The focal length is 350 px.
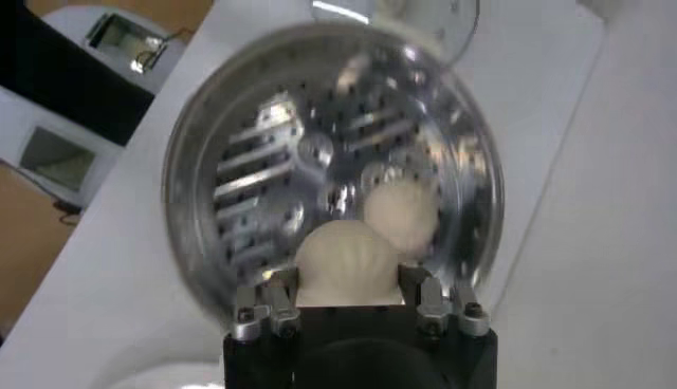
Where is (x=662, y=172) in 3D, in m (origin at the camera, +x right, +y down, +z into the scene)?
(0.392, -0.034, 0.420)

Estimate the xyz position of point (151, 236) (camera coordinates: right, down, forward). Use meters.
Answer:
(-0.261, 0.049, 0.478)

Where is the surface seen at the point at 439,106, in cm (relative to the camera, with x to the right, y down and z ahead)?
(9.7, -9.3, 34.2)

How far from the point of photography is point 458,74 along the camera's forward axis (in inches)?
22.24

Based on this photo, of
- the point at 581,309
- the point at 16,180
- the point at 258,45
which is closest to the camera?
the point at 258,45

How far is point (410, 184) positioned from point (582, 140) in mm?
401

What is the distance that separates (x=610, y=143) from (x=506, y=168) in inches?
5.80

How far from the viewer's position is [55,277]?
45.5 centimetres

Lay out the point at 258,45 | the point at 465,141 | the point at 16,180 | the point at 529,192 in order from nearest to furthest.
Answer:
the point at 258,45 → the point at 465,141 → the point at 529,192 → the point at 16,180

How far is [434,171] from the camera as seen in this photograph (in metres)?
0.362

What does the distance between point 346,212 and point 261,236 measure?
0.285ft

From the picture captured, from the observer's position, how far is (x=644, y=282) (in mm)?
380

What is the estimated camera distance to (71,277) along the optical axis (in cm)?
45.8

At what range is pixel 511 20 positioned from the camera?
58.6 centimetres

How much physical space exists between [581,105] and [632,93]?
0.075m

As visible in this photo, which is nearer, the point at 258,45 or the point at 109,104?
the point at 258,45

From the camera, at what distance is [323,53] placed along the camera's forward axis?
33.3 cm

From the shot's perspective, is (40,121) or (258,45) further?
(40,121)

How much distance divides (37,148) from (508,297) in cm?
121.4

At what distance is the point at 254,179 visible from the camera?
0.342 metres

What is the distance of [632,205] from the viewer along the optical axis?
439 mm

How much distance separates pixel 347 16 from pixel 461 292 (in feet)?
1.619

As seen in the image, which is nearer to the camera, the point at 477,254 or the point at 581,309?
the point at 477,254
